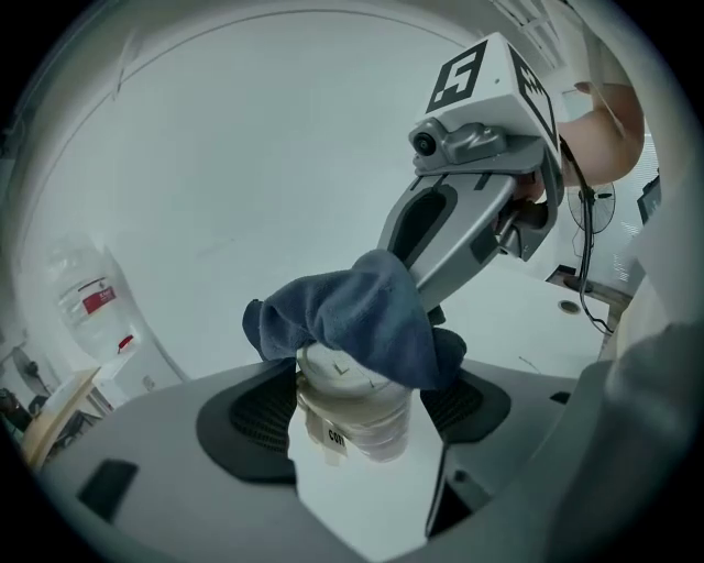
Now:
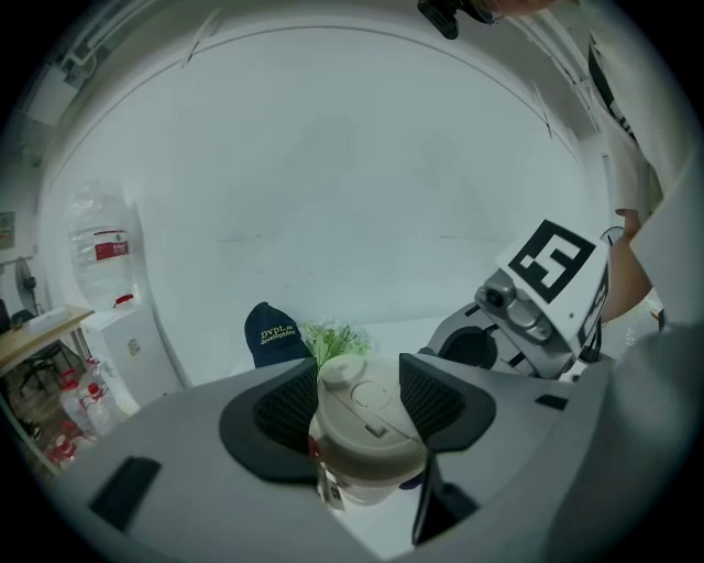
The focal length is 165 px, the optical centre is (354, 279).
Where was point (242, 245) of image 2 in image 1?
[218, 253]
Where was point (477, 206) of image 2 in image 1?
hidden
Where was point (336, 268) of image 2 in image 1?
[312, 250]
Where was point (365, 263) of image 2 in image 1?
[339, 237]
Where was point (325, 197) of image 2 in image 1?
[284, 184]
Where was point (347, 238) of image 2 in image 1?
[315, 217]
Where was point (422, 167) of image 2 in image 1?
[373, 132]
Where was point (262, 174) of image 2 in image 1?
[218, 179]
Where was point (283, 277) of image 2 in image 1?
[265, 271]
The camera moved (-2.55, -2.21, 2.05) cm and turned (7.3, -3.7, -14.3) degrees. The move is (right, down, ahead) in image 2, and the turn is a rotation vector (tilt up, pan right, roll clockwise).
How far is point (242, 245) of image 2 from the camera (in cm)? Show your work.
In image 1: (218, 253)
Lens distortion: too large to triangulate
Depth ~ 49.3 cm
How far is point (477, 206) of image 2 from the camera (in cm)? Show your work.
In image 1: hidden, so can't triangulate
Depth ~ 55.7 cm
